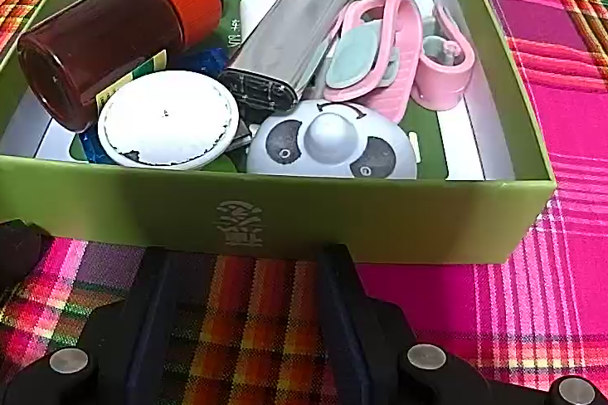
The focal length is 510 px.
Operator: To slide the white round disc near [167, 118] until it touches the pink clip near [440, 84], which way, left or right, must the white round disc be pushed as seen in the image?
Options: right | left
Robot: right
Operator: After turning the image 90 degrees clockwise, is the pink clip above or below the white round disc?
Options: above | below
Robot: below
